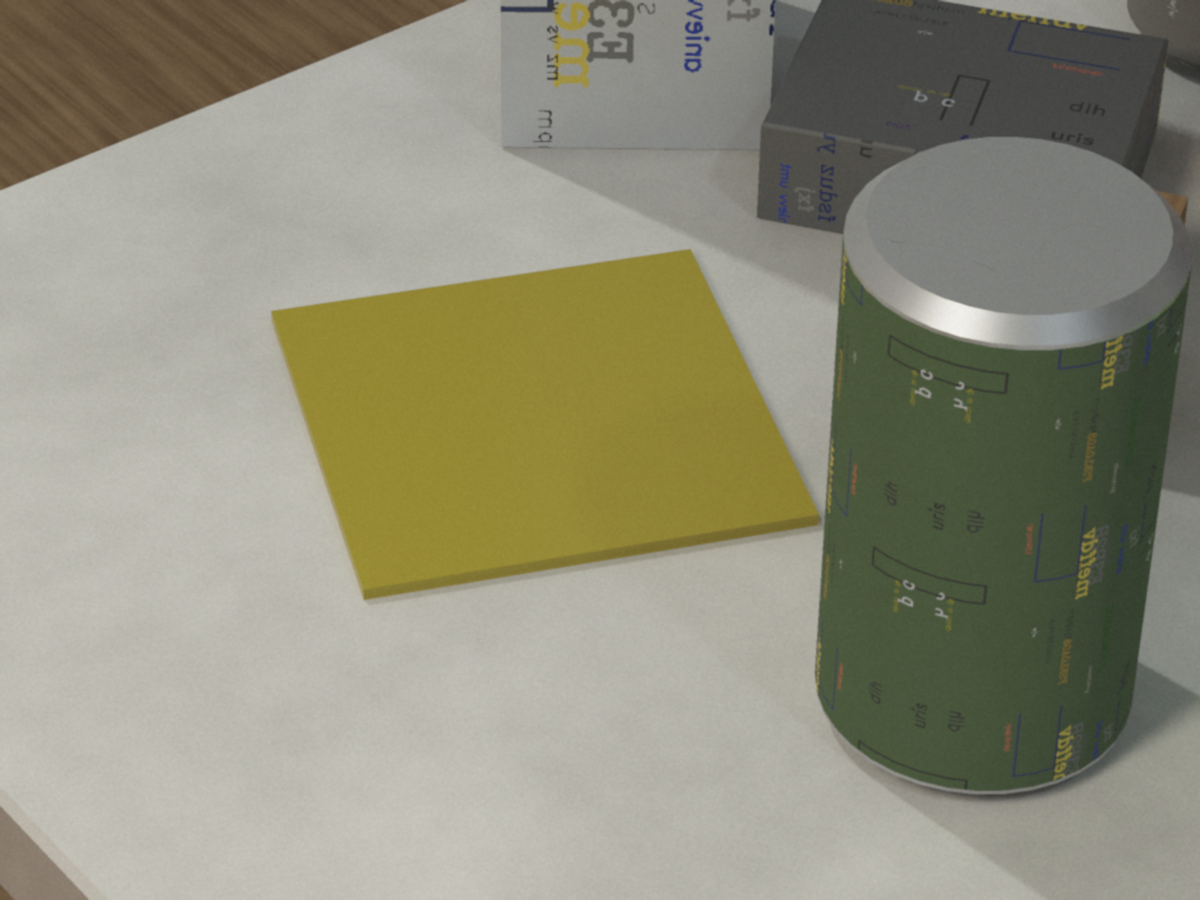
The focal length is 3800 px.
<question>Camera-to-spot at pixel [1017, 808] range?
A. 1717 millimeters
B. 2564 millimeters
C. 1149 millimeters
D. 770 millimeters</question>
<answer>D</answer>
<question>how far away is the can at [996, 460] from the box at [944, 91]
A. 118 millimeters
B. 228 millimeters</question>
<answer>B</answer>
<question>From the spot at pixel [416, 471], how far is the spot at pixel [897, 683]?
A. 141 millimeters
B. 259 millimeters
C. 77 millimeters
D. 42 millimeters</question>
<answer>A</answer>
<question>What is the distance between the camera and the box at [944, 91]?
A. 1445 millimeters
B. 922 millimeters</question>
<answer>B</answer>
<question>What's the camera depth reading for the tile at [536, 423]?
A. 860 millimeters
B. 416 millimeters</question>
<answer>A</answer>
